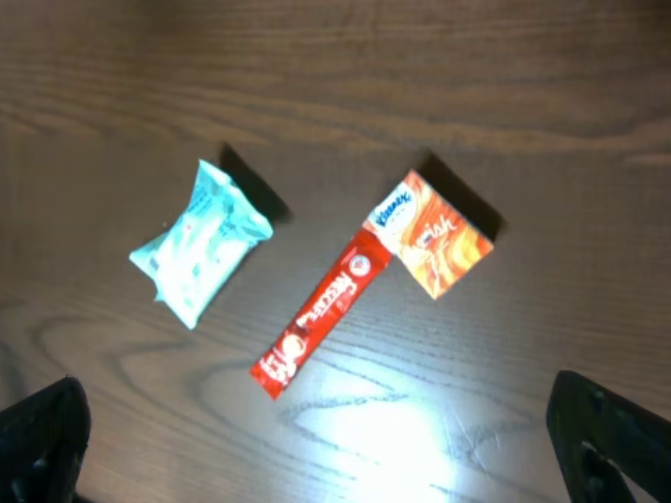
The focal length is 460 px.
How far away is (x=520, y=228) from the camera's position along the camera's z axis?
0.310 metres

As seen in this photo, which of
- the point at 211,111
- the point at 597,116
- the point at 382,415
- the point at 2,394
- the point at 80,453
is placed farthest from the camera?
the point at 2,394

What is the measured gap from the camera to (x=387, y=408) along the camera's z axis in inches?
13.77

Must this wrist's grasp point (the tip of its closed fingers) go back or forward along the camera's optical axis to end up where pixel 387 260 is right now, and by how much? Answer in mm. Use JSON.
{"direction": "forward", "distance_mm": 242}

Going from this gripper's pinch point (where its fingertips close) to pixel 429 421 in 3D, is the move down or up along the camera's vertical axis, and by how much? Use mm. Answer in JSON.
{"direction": "down", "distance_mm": 91}

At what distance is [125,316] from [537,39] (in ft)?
1.346

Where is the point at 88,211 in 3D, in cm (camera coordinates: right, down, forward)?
(-24.4, -3.9, 43.3)

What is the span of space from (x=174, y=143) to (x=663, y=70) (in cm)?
35.8

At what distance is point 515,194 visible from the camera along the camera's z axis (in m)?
0.310

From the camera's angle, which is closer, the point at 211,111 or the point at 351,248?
the point at 351,248

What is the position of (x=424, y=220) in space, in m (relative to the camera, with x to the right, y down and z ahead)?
(0.057, -0.020, 0.297)

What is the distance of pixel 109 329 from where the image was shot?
0.436 m

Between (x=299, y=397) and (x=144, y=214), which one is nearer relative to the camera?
(x=299, y=397)

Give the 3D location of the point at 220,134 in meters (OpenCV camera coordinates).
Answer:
(-0.098, -0.099, 0.379)

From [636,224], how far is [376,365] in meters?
0.196

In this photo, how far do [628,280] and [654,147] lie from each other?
0.270 ft

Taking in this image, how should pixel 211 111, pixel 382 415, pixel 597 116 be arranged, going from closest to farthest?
pixel 597 116, pixel 382 415, pixel 211 111

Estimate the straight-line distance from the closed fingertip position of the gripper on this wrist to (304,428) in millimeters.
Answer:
301

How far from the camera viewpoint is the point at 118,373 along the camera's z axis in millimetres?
436

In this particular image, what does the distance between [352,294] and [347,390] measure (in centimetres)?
8.0

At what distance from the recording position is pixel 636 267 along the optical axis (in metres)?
0.291

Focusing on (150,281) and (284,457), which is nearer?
(284,457)

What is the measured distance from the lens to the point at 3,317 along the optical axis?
486 mm

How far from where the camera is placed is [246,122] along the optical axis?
0.370 meters

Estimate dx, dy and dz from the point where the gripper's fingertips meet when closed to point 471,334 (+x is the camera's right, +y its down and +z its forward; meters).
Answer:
(0.101, 0.024, 0.231)

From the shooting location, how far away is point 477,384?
0.327 meters

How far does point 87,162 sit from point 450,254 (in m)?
0.355
